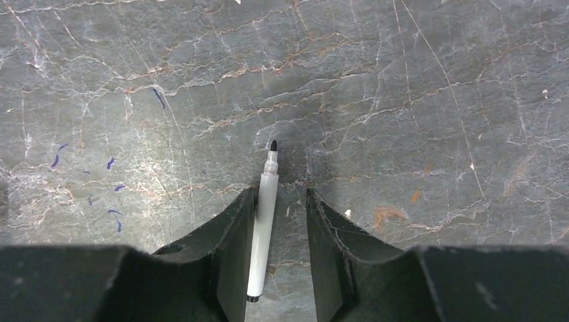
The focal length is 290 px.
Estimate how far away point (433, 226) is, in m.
0.162
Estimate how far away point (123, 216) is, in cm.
15.3
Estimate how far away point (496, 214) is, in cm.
16.2
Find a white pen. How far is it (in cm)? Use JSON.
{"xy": [263, 228], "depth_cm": 15.0}
